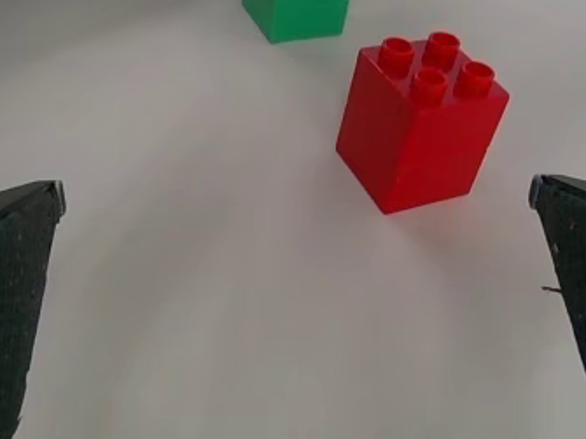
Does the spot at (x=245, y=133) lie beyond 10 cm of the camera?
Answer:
Yes
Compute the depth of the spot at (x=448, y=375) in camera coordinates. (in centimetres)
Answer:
16.6 cm
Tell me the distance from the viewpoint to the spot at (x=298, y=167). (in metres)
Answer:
0.211 m
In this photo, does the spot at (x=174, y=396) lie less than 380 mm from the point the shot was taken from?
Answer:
Yes
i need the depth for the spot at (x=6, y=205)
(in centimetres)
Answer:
8.5 cm
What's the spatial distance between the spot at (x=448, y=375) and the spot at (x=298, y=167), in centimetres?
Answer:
7.7 cm
